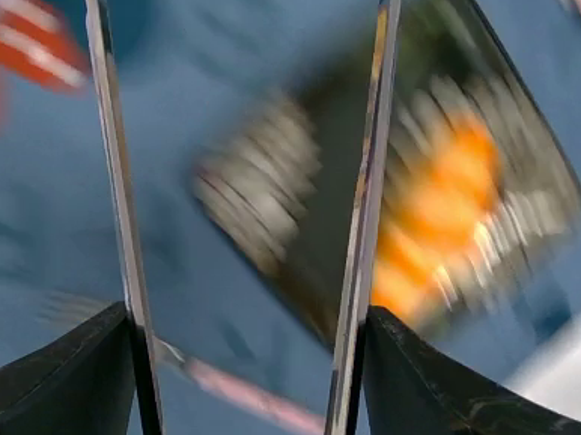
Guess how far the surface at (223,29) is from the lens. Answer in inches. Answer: about 13.2 inches
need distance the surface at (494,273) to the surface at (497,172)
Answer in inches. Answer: about 2.6 inches
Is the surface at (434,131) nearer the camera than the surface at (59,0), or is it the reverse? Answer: the surface at (59,0)
